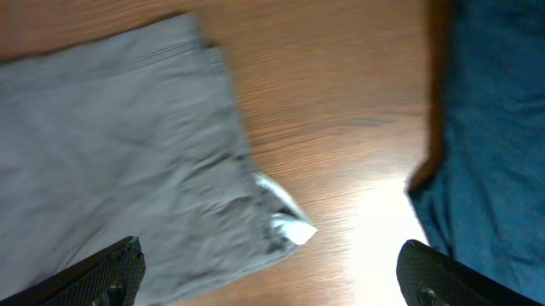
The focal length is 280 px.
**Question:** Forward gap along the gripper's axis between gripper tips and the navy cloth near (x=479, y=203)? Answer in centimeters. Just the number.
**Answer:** 19.4

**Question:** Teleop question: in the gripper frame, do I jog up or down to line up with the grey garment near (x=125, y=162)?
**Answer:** down

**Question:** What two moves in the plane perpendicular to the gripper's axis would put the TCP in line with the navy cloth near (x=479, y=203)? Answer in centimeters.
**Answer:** 24.2 to the right, 11.5 down

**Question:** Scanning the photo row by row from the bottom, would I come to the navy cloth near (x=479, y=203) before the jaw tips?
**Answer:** no

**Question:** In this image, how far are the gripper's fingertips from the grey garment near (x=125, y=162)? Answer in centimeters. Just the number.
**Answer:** 28.3

